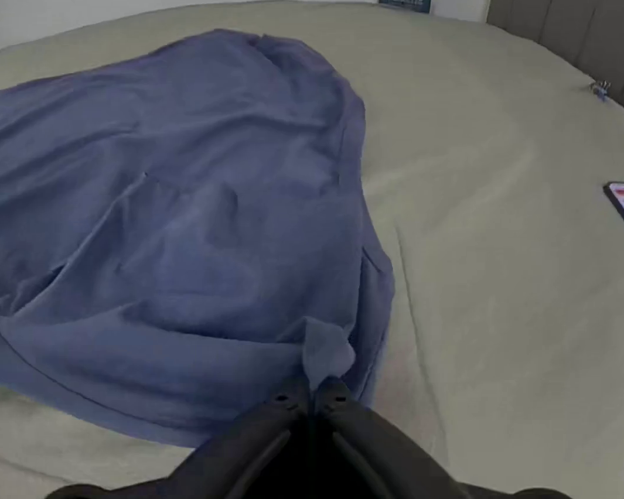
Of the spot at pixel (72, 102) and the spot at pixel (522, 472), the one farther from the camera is the spot at pixel (72, 102).
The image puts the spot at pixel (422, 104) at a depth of 13.0 inches.
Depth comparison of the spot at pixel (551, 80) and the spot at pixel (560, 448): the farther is the spot at pixel (551, 80).
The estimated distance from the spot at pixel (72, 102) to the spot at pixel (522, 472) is 18.1 inches.
